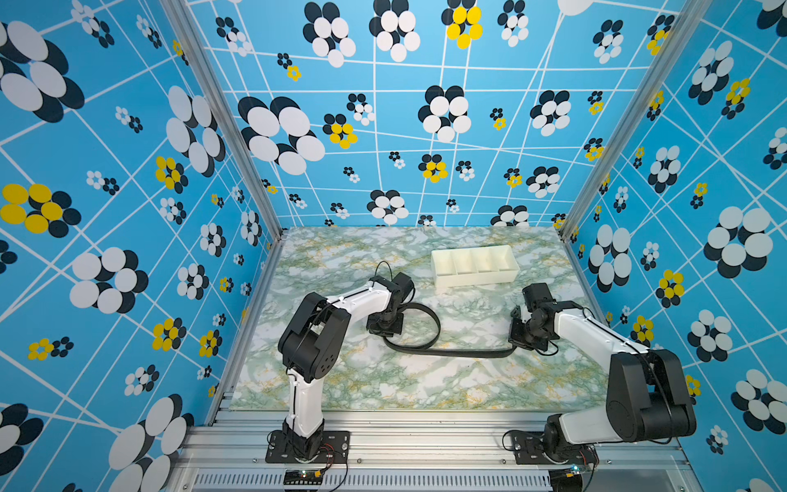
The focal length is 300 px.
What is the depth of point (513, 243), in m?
1.195
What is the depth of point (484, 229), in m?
1.242
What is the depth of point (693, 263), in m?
0.729
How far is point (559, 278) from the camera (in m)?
1.083
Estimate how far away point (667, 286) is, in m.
0.794
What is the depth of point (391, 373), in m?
0.878
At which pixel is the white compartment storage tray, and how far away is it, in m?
(479, 265), 1.119 m
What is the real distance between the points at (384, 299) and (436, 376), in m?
0.339
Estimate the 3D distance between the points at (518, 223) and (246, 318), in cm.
109.0
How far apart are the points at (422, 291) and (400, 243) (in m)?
0.240
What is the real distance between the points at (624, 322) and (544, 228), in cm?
45.2
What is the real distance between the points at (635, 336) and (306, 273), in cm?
107.8
